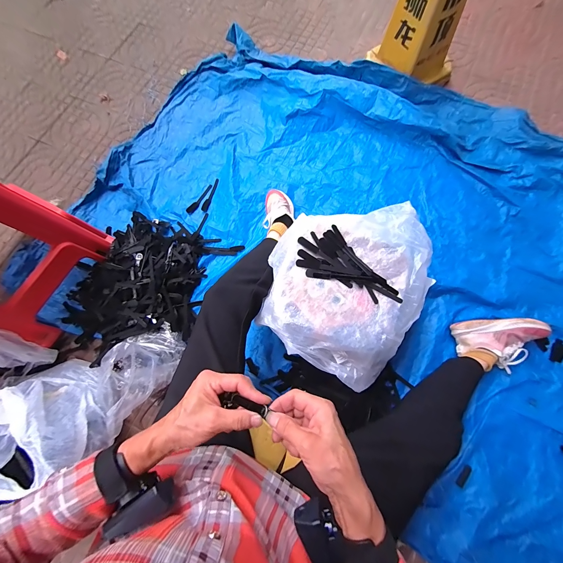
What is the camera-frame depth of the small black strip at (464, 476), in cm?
69.8
